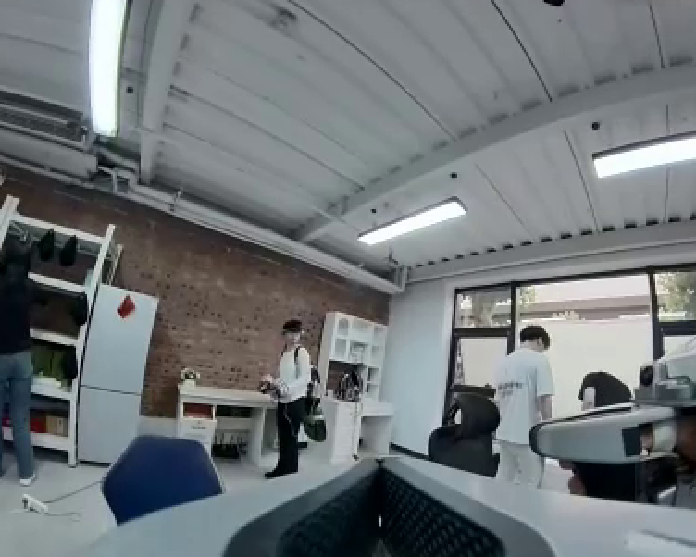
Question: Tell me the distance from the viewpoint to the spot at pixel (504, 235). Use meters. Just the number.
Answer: 3.184

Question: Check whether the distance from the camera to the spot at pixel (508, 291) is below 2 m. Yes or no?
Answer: No

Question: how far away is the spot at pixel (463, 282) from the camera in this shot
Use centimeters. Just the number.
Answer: 402.3

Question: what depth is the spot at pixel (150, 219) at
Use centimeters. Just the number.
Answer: 291.1

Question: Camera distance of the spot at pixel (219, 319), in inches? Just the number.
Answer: 126.3

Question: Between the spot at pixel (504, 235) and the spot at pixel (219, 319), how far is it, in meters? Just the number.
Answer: 3.632

